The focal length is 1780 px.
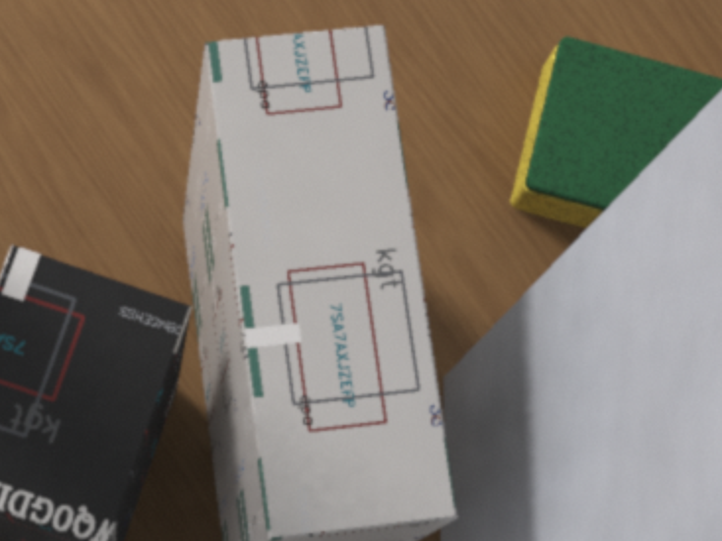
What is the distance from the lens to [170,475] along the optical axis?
0.782m

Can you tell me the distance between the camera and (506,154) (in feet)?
2.751

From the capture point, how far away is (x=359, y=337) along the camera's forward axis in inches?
22.84

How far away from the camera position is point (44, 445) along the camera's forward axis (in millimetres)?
612

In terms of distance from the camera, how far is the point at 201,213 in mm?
695

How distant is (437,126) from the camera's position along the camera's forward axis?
83.7 cm
